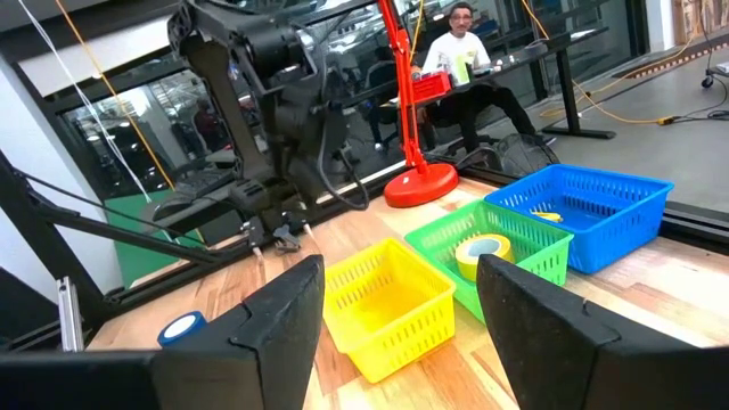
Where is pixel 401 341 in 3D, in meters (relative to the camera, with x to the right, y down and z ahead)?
(0.026, 0.113, 0.310)

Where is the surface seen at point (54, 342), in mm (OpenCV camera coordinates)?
(-565, 243, 653)

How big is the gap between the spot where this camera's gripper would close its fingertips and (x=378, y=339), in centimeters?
21.1

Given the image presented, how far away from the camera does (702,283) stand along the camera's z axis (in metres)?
0.298

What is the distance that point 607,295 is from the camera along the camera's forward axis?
1.054 feet

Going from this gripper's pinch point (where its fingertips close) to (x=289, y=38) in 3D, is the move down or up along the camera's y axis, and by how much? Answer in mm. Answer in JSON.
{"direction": "up", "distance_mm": 211}

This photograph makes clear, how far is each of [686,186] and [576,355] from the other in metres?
2.279

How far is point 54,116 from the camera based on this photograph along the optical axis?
10.019ft

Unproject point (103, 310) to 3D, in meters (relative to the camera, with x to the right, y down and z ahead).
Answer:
(-0.497, 0.194, 0.680)

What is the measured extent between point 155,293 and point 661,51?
15.241 ft

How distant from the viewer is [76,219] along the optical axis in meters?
0.655

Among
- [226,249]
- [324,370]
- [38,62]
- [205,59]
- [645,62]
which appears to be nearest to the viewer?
[324,370]

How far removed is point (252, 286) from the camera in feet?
1.991

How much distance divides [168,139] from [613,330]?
3.820m

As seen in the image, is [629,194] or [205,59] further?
[205,59]

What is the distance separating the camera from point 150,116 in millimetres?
3241

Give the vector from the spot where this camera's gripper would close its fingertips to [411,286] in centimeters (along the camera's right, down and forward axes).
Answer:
(3.5, 7.1, 30.3)

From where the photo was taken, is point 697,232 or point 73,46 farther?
point 73,46

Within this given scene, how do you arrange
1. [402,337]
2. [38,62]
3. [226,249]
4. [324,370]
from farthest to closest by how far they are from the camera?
1. [38,62]
2. [226,249]
3. [324,370]
4. [402,337]

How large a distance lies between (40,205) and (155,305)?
251 millimetres

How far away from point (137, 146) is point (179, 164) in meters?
0.385

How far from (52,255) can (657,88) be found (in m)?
4.017

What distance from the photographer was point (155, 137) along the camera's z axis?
3.296 m

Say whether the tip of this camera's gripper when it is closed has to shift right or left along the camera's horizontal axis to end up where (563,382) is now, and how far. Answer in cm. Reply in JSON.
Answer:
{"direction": "right", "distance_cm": 2.5}

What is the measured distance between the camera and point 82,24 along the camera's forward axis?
9.985ft

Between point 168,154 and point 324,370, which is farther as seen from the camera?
point 168,154

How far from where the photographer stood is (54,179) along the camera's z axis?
2.794m
